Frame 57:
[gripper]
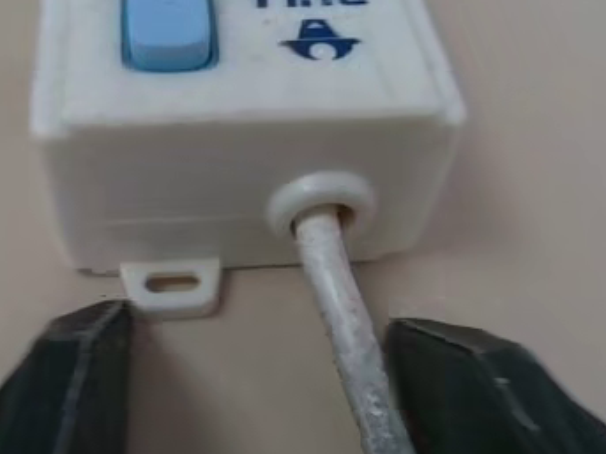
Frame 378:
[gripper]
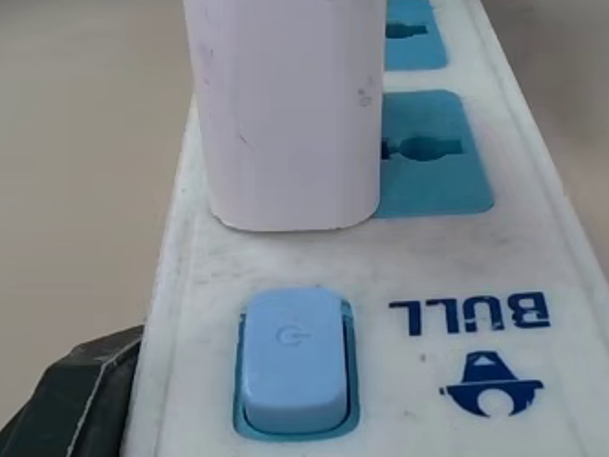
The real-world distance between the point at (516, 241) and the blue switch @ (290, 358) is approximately 0.03 m.
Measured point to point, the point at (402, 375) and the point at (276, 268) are 0.02 m apart.
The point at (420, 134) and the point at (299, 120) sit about 0.03 m from each other.
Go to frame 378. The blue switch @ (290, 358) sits 0.07 m from the camera.
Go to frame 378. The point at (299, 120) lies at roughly 0.09 m from the camera.
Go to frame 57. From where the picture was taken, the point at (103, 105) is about 0.09 m away.
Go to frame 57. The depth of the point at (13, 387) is 0.07 m.
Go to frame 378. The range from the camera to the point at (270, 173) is 0.09 m.
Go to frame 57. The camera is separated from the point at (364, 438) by 0.09 m.
